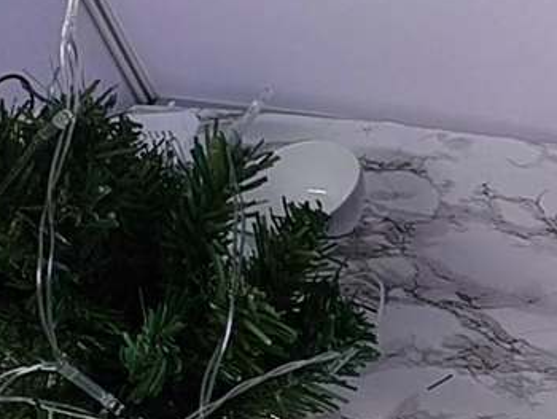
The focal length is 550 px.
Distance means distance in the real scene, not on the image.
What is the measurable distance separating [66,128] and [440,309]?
29.9cm

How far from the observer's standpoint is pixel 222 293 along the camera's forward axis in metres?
0.177

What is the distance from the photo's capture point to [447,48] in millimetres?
485

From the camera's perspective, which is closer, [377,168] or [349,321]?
[349,321]

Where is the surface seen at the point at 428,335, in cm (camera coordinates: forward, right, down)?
(36.8, 10.5, 8.8)

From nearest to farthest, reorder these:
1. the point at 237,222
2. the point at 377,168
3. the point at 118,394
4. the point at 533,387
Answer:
the point at 118,394
the point at 237,222
the point at 533,387
the point at 377,168

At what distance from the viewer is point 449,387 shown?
331 millimetres

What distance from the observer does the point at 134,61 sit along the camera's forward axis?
89.0cm

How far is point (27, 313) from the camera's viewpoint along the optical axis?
0.163m

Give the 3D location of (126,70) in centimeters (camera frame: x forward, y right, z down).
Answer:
(90.4, -26.4, -23.7)

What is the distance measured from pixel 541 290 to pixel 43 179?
33.2cm

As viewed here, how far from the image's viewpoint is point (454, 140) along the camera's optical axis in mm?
519

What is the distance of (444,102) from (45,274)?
466mm

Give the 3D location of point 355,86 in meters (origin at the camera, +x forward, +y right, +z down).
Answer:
(0.603, 0.086, -0.138)

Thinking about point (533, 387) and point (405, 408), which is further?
point (405, 408)

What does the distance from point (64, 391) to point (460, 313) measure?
0.945 feet

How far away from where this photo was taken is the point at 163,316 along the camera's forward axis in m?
0.167

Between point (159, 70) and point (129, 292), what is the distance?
29.54 inches

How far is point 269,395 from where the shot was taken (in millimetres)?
185

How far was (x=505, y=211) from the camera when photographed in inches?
16.73

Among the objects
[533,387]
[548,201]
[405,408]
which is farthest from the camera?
[548,201]

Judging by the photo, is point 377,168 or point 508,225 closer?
point 508,225

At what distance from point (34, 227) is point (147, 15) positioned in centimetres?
70.7
